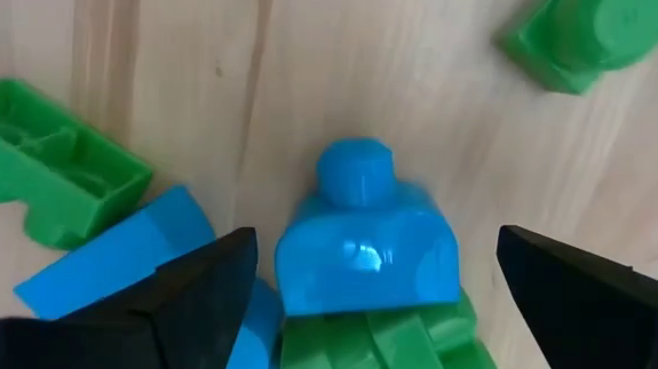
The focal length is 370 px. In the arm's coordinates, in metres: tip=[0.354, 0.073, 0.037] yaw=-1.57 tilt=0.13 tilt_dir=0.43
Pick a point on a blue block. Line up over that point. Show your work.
Blue block: pixel (365, 240)
Going straight down, the gripper lands at: (381, 240)
Error right in the image ≈ -0.005 m
Error up in the image ≈ 0.001 m
Image right, in the arm's axes = (cos(yaw), sin(yaw)) = (cos(-1.57), sin(-1.57)) = (0.001, -1.000)
Image up, in the arm's axes = (-sin(yaw), cos(yaw)) = (1.000, 0.001)
Move = error right · image right + error up · image up = -0.005 · (0.001, -1.000) + 0.001 · (1.000, 0.001) = (0.001, 0.005) m
New position = tip + move = (0.354, 0.073) + (0.001, 0.005) = (0.355, 0.078) m
Length of the move = √(0.001² + 0.005²) = 0.005 m
Lined up to begin with (within 0.02 m)? 0.005 < 0.02, so yes
